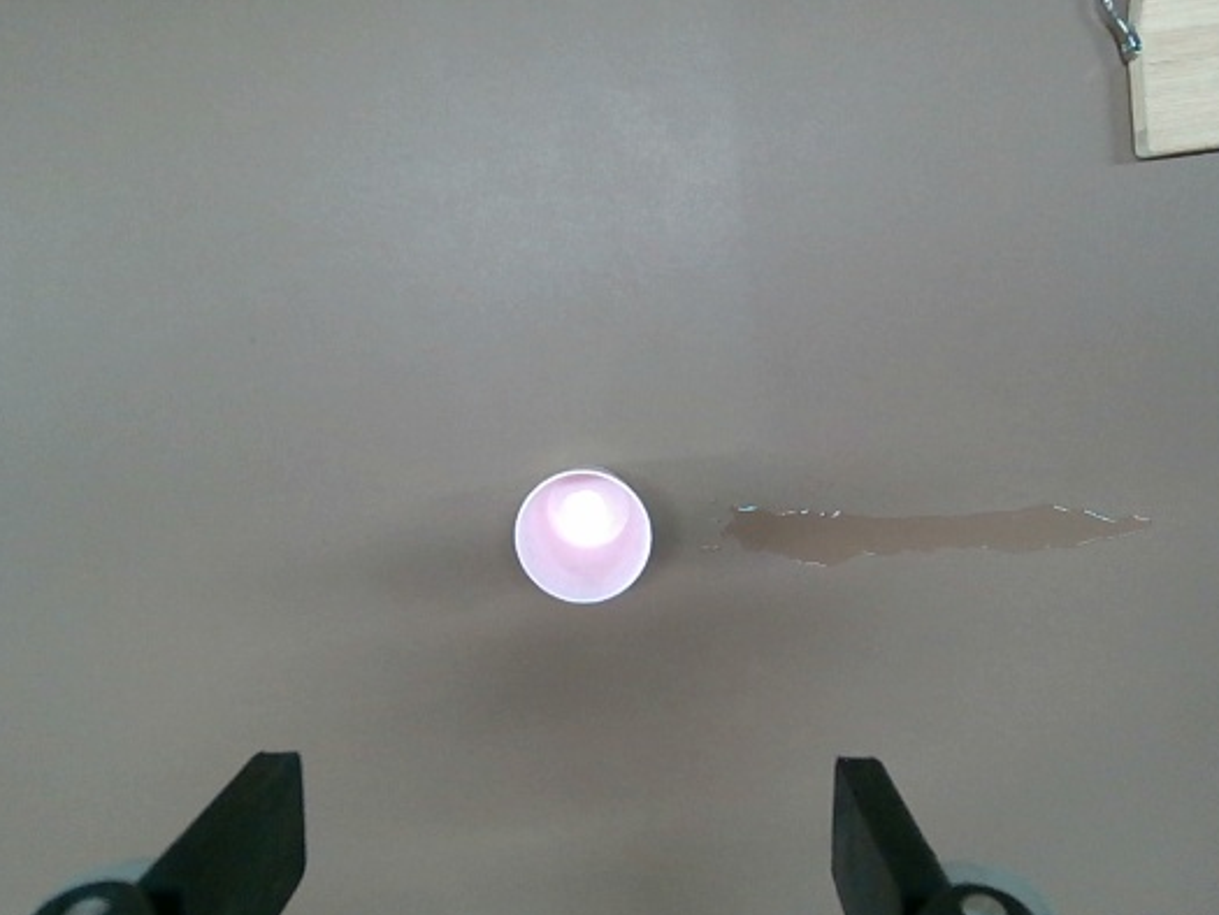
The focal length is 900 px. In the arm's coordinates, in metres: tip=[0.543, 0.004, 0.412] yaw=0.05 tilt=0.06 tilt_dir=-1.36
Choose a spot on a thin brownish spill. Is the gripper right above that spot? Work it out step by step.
Thin brownish spill: at (811, 537)
Going straight down, the gripper lands at: (606, 434)
Offset right in the picture ≈ 0.133 m
Offset up in the picture ≈ -0.071 m
Picture right, in the arm's axes = (cos(yaw), sin(yaw)) = (cos(0.05), sin(0.05)) = (0.999, 0.050)
Picture up, in the arm's axes = (-sin(yaw), cos(yaw)) = (-0.050, 0.999)
Move = offset right × picture right + offset up × picture up = 0.133 × (0.999, 0.050) + (-0.071) × (-0.050, 0.999) = (0.136, -0.064) m
Target = tip + move = (0.543, 0.004) + (0.136, -0.064) = (0.679, -0.060) m
Distance to move = √(0.136² + (-0.064)²) = 0.150 m
Lined up (within 0.02 m)? 0.150 ≥ 0.02, so no
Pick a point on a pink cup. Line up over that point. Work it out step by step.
Pink cup: at (583, 532)
Going straight down, the gripper lands at: (606, 434)
Offset right in the picture ≈ -0.016 m
Offset up in the picture ≈ -0.061 m
Picture right, in the arm's axes = (cos(yaw), sin(yaw)) = (cos(0.05), sin(0.05)) = (0.999, 0.050)
Picture up, in the arm's axes = (-sin(yaw), cos(yaw)) = (-0.050, 0.999)
Move = offset right × picture right + offset up × picture up = -0.016 × (0.999, 0.050) + (-0.061) × (-0.050, 0.999) = (-0.013, -0.062) m
Target = tip + move = (0.543, 0.004) + (-0.013, -0.062) = (0.530, -0.058) m
Distance to move = √((-0.013)² + (-0.062)²) = 0.063 m
Lined up before moving (within 0.02 m)? 0.063 ≥ 0.02, so no
